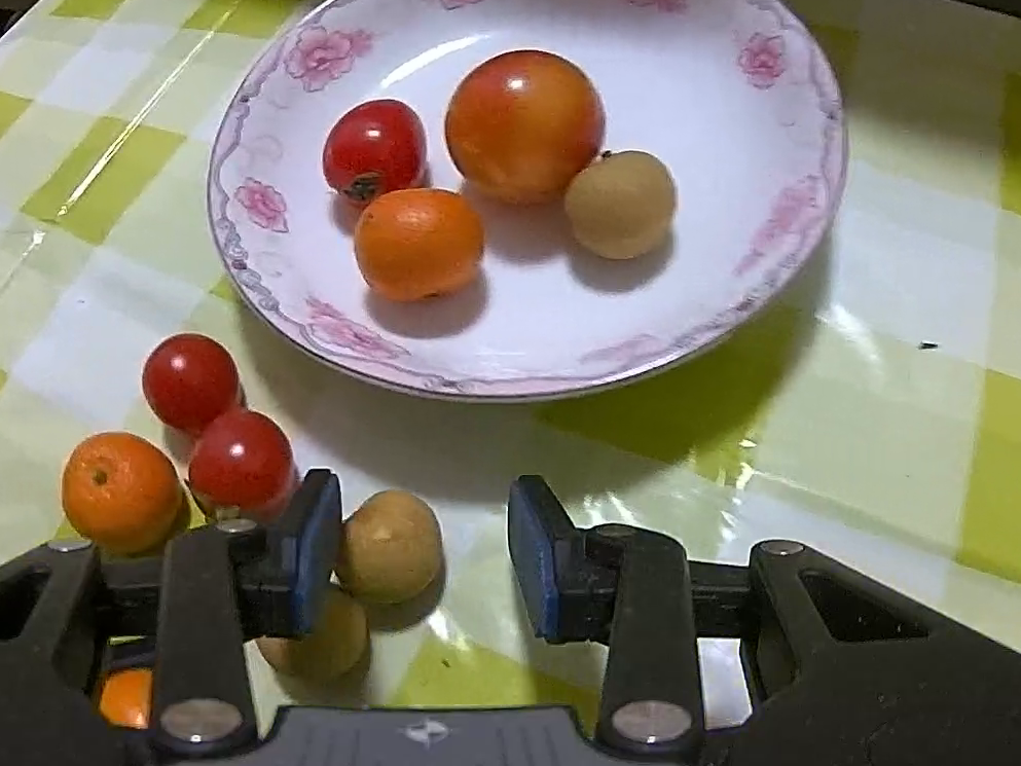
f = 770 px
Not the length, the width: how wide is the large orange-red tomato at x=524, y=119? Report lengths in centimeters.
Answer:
Approximately 4.0 centimeters.
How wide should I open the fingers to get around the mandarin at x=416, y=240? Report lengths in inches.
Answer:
That'd be about 1.3 inches.
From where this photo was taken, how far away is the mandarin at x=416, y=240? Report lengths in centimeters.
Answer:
19.0 centimeters, roughly.
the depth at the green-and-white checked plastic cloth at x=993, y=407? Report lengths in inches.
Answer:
Maybe 6.3 inches.
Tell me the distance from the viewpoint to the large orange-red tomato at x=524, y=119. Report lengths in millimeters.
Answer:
The large orange-red tomato at x=524, y=119 sits about 193 millimeters away.
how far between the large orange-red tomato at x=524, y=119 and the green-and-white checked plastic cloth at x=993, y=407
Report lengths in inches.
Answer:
The distance is about 5.8 inches.
